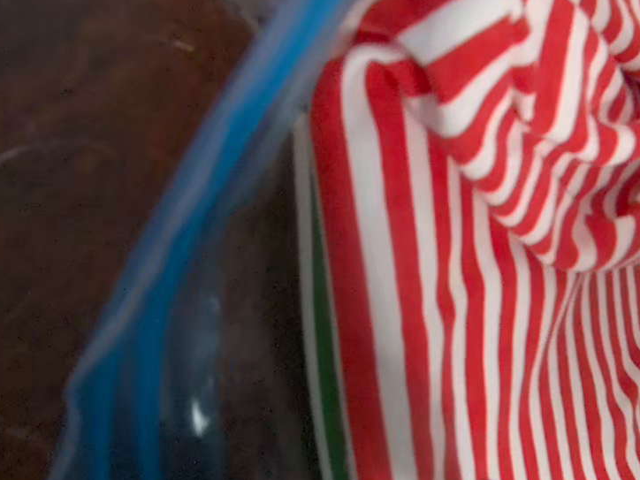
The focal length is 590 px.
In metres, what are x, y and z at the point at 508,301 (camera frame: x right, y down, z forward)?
(0.037, 0.011, 0.116)

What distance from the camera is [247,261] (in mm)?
100

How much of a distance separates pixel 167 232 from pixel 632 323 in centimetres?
14.2

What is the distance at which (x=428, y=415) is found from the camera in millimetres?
102

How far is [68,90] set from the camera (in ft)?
0.261

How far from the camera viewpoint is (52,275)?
8.1 centimetres

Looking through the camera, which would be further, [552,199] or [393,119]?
[552,199]

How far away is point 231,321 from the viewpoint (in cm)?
9.8

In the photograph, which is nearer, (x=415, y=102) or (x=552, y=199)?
(x=415, y=102)

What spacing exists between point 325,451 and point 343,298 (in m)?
0.028

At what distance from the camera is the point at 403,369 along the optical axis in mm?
97

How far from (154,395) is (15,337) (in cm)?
2.1

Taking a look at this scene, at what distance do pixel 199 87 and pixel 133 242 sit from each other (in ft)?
0.079

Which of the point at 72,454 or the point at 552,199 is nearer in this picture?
the point at 72,454

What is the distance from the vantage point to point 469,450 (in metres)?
0.111

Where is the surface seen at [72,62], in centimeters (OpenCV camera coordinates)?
(-3.2, -2.2, 8.0)

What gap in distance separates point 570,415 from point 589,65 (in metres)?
0.079

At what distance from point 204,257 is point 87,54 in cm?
3.2

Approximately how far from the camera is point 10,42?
0.075m

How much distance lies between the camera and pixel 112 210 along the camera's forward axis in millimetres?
85

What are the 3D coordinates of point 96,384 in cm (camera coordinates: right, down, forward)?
(-3.0, 1.8, 8.5)
